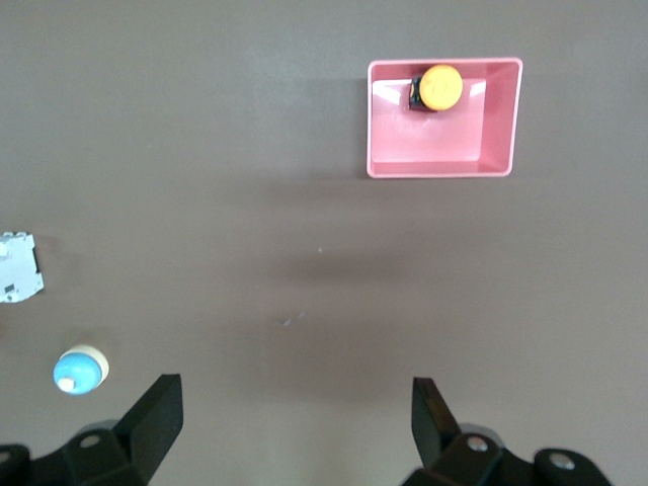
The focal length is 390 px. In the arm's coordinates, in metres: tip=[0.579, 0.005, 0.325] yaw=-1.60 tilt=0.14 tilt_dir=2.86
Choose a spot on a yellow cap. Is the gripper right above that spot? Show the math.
Yellow cap: at (441, 85)
Where the gripper would land: (324, 225)
Offset right in the picture ≈ 0.112 m
Offset up in the picture ≈ 0.149 m
Picture right, in the arm's axes = (cos(yaw), sin(yaw)) = (cos(-1.60), sin(-1.60)) = (-0.029, -1.000)
Picture up, in the arm's axes = (-sin(yaw), cos(yaw)) = (1.000, -0.029)
Move = offset right · picture right + offset up · picture up = 0.112 · (-0.029, -1.000) + 0.149 · (1.000, -0.029) = (0.146, -0.116) m
Target = tip + move = (0.579, 0.005) + (0.146, -0.116) = (0.725, -0.111) m
Distance to move = √(0.146² + (-0.116)²) = 0.186 m
Lined up (within 0.02 m)? 0.186 ≥ 0.02, so no
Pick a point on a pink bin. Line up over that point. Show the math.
Pink bin: at (467, 141)
Where the gripper would land: (324, 225)
Offset right in the picture ≈ 0.165 m
Offset up in the picture ≈ 0.100 m
Picture right, in the arm's axes = (cos(yaw), sin(yaw)) = (cos(-1.60), sin(-1.60)) = (-0.029, -1.000)
Picture up, in the arm's axes = (-sin(yaw), cos(yaw)) = (1.000, -0.029)
Move = offset right · picture right + offset up · picture up = 0.165 · (-0.029, -1.000) + 0.100 · (1.000, -0.029) = (0.095, -0.168) m
Target = tip + move = (0.579, 0.005) + (0.095, -0.168) = (0.674, -0.163) m
Distance to move = √(0.095² + (-0.168)²) = 0.193 m
Already lined up (within 0.02 m)? 0.193 ≥ 0.02, so no
